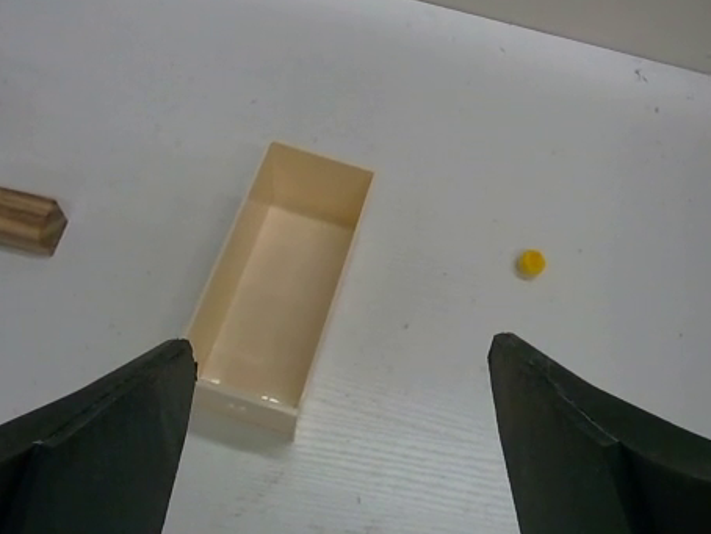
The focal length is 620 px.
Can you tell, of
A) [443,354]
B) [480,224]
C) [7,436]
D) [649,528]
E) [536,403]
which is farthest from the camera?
[480,224]

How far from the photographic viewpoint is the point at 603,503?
0.258ft

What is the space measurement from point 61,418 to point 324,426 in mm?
312

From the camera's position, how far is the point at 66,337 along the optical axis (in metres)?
0.40

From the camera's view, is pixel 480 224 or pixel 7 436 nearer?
pixel 7 436

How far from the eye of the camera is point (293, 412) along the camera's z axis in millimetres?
324

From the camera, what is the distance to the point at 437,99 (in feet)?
1.72

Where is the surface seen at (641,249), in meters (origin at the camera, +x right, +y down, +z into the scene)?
(0.226, -0.014, 0.484)

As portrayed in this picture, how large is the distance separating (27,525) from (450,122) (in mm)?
480

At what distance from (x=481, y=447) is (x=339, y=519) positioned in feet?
0.34

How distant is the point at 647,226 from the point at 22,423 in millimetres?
496

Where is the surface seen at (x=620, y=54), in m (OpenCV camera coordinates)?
(0.250, -0.201, 0.577)

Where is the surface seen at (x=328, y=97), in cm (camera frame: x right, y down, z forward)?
(-2.2, -13.9, 51.2)

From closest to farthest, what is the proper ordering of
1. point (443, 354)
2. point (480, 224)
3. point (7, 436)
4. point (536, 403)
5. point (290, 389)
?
point (7, 436)
point (536, 403)
point (290, 389)
point (443, 354)
point (480, 224)

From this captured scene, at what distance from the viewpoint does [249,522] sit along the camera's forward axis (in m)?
0.37

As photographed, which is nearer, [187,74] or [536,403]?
[536,403]

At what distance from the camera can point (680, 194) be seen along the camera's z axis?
20.22 inches

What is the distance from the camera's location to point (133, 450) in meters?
0.11

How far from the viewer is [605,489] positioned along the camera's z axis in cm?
7.9

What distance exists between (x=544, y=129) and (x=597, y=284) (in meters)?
0.15

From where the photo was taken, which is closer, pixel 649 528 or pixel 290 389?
pixel 649 528

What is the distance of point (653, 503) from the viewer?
2.56 inches

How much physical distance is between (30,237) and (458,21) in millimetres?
405
